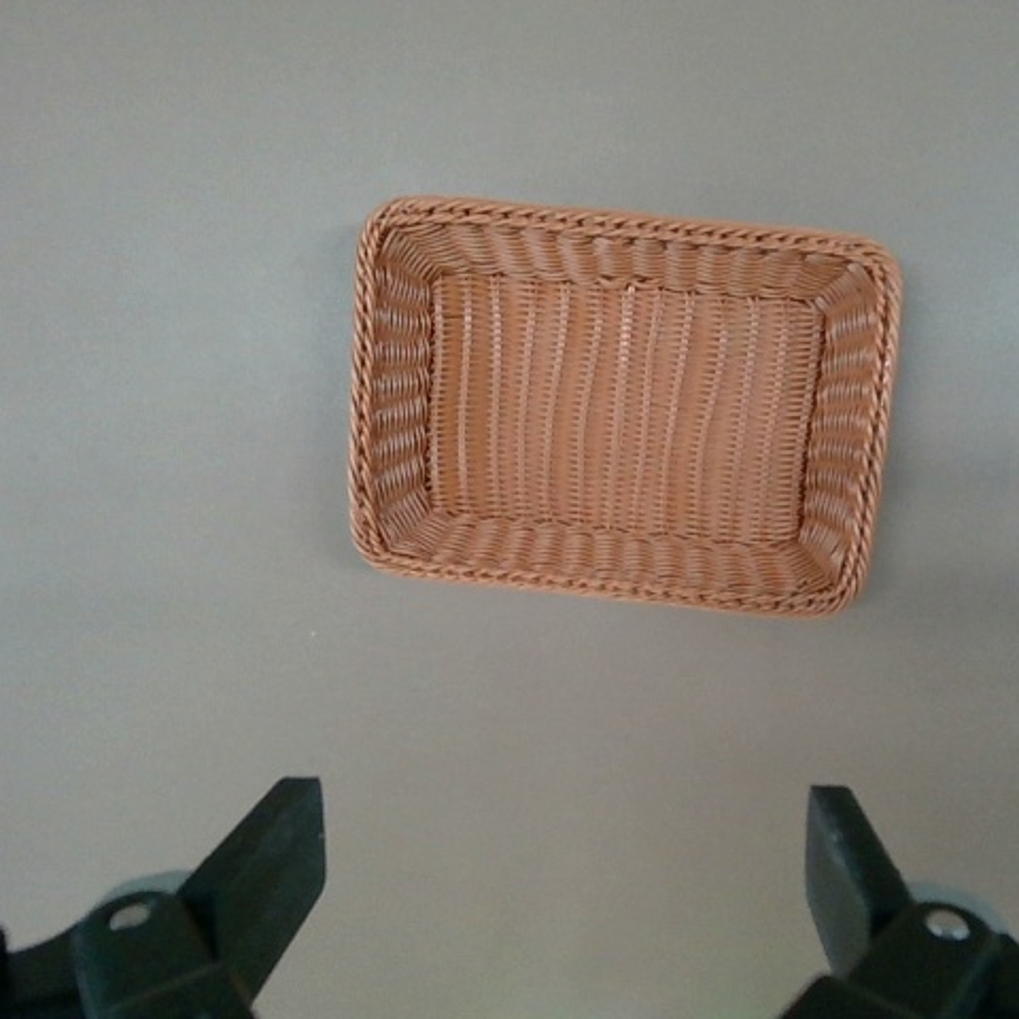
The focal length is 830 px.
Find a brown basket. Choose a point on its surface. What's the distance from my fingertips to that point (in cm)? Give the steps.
Where the fingertips would meet: pixel (566, 829), depth ~ 16.4 cm
Brown basket: pixel (393, 406), depth ~ 56.4 cm
Ahead = object depth - fingertip depth = 56.4 - 16.4 = 40.0 cm
Right of the fingertips ~ -14.4 cm
Down from the fingertips ~ -13.9 cm
Straight-line distance = sqrt(ahead**2 + right**2 + down**2) = sqrt(40.0**2 + (-14.4)**2 + (-13.9)**2) = 44.7 cm
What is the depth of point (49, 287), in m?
0.591
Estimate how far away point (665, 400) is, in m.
0.583
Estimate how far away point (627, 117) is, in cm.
55.4
